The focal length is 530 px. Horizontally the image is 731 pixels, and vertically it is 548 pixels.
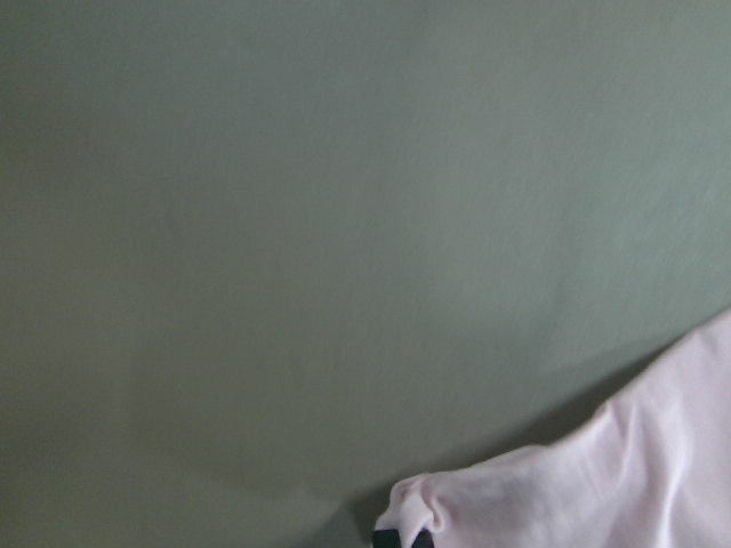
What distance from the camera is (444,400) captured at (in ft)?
0.617

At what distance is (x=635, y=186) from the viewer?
0.201 meters

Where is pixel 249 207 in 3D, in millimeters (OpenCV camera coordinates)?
(-43, -26, 196)

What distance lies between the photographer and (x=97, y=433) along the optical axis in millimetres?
183

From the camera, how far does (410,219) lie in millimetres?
197

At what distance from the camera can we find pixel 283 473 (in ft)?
0.600

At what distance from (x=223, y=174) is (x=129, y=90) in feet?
0.159

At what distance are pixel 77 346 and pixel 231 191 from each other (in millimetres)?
77

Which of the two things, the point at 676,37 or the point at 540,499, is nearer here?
the point at 540,499

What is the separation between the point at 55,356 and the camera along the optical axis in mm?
186

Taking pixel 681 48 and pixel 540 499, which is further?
pixel 681 48

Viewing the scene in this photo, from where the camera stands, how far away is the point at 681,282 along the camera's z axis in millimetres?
196

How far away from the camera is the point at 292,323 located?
19.0 cm

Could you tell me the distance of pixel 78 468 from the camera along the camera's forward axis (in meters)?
0.181

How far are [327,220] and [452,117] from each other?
0.205 feet

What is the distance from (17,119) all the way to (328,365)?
148mm

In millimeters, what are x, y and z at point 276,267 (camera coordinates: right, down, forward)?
(-32, -3, 193)

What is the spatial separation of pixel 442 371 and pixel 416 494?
0.042 meters

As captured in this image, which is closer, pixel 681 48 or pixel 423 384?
pixel 423 384

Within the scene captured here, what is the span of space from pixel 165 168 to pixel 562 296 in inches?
6.05

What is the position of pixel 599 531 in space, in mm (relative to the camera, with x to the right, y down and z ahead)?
(82, 90, 187)
